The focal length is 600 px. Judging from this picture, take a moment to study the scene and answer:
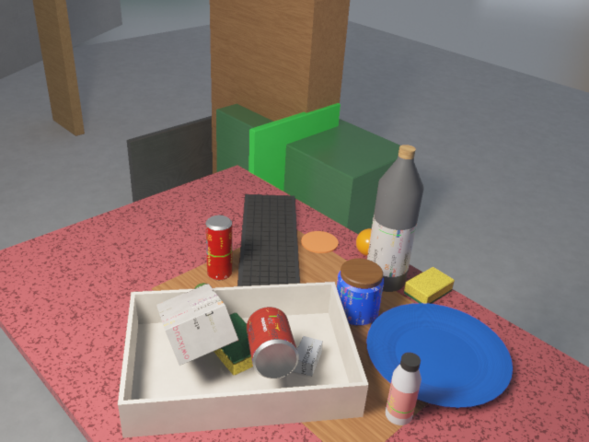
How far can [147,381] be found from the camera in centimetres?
101.3

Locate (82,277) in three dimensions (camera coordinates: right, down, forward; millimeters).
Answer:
(-440, 117, 1243)

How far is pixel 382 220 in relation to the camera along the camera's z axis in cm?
118.0

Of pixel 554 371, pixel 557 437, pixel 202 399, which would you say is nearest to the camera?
pixel 202 399

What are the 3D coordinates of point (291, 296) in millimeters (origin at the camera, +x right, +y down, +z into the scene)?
(-6, 146, 1150)

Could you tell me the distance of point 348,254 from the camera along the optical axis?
1367 millimetres

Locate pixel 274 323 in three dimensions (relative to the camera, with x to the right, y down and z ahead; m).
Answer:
(-0.032, 0.168, 0.979)

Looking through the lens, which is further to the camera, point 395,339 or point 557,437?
point 395,339

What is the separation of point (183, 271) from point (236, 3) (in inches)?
65.07

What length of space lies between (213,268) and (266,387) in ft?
1.021

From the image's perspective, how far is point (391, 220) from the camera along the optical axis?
1.168 meters

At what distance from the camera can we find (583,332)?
2.463m

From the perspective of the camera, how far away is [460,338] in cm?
114.5

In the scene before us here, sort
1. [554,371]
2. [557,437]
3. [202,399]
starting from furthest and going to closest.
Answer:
[554,371]
[557,437]
[202,399]

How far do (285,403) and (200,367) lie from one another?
0.190m

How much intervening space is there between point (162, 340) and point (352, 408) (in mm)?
370

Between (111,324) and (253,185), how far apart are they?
61.1 centimetres

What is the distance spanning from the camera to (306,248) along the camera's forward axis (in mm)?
1374

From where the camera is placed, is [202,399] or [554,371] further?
[554,371]

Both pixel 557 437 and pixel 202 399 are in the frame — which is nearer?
pixel 202 399

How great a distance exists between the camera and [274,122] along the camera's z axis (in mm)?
2376

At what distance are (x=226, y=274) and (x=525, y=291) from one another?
6.081 ft

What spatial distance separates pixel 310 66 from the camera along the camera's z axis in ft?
7.810
